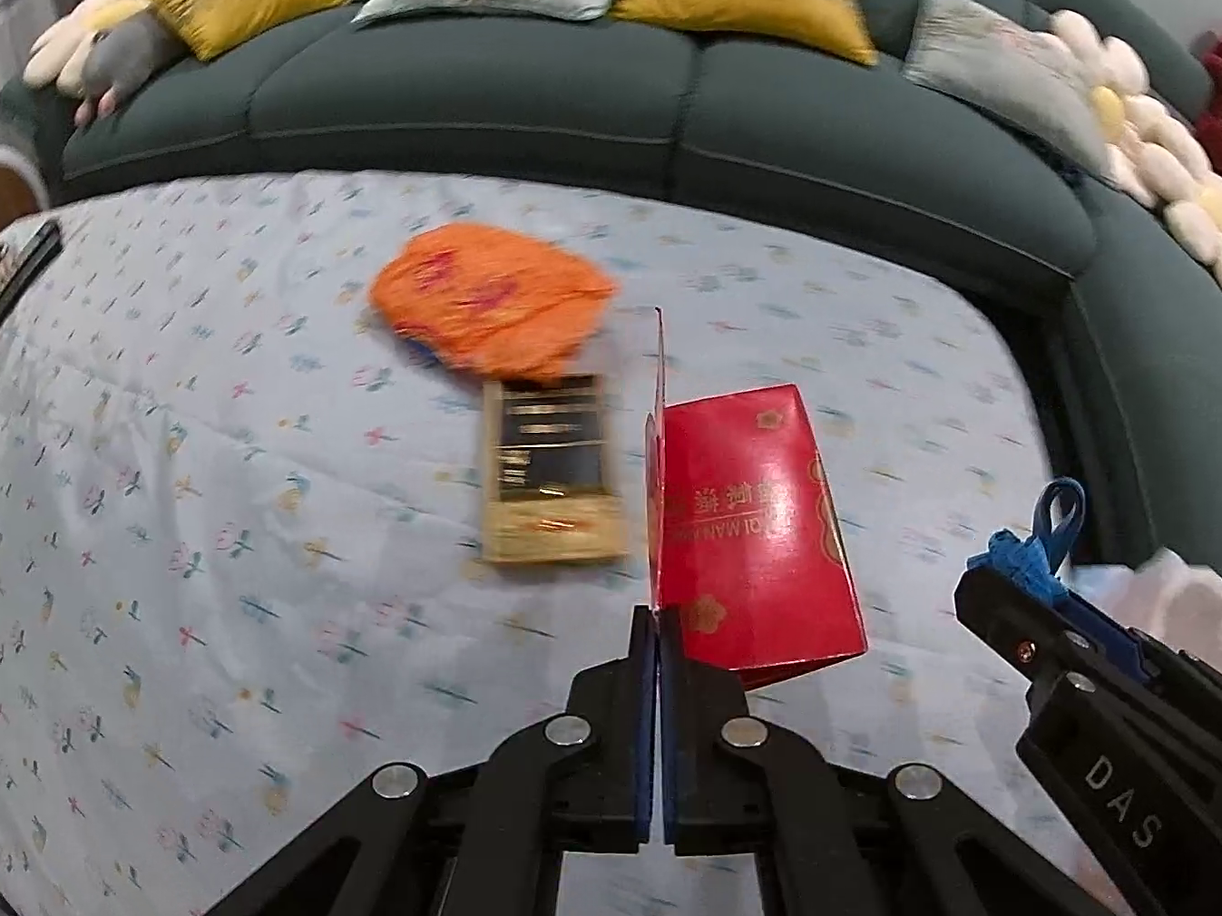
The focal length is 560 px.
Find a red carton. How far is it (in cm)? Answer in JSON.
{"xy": [748, 551], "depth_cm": 14.9}
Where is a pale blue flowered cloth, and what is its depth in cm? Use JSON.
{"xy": [214, 592], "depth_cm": 19.5}
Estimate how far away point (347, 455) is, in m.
0.240
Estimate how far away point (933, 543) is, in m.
0.263
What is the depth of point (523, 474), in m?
0.237
